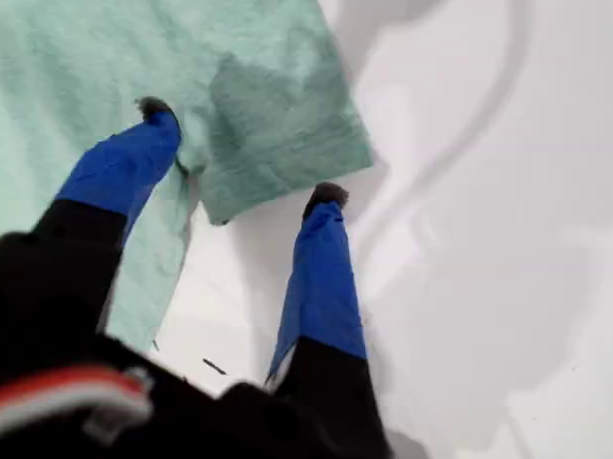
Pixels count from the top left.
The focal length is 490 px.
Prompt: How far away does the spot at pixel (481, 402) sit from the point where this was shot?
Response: Around 24.1cm.

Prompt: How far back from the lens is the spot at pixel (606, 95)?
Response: It's 18.4cm away.

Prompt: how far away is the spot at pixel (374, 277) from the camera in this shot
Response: I'd estimate 23.5cm.

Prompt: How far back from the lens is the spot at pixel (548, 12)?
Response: Depth: 18.1cm.

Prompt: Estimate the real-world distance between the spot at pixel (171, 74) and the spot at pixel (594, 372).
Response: Looks like 23.1cm.

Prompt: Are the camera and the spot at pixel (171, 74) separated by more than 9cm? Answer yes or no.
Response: Yes

